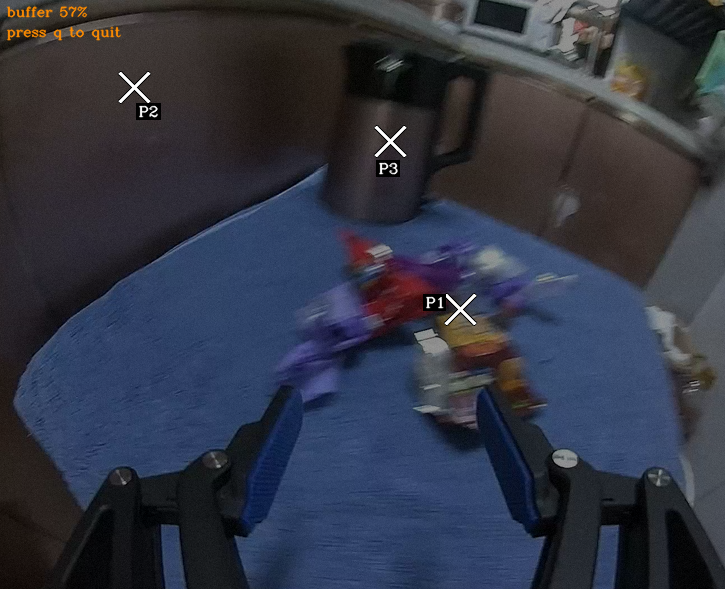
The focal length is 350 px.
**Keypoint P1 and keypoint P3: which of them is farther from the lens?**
keypoint P3

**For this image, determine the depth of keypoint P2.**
~24.3 centimetres

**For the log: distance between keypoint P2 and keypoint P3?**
~31.0 centimetres

